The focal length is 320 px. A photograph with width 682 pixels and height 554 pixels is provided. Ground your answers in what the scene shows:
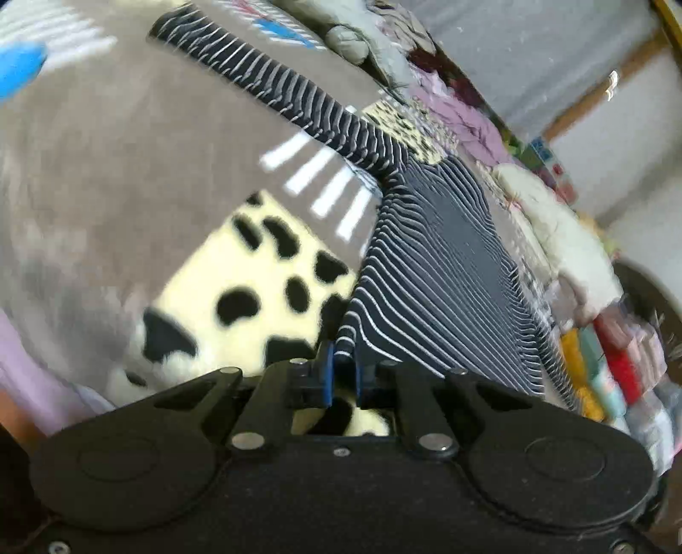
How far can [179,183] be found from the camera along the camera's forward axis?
15.5cm

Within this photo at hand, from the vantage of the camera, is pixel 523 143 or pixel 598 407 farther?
pixel 523 143

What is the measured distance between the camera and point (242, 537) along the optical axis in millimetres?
35

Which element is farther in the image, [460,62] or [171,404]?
[460,62]

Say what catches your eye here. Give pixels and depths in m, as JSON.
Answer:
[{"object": "brown blanket", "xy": [107, 171], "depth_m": 0.125}]

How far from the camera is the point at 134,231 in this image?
0.123 m

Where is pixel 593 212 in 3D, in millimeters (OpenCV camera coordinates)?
(1718, -427, 1643)

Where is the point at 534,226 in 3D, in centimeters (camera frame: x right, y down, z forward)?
(73.7, -18.5, 105.2)

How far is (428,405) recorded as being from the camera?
7.7cm

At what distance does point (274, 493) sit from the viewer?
1.82 inches

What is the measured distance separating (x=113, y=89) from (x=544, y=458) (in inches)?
10.88

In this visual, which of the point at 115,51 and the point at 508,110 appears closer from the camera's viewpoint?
the point at 115,51

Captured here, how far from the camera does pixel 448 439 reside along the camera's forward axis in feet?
0.199

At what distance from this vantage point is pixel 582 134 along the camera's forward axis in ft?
4.593

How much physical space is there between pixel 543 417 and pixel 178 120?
0.244 metres

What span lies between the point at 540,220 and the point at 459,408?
1.240m

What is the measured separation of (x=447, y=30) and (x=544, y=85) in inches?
24.38

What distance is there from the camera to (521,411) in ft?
0.215
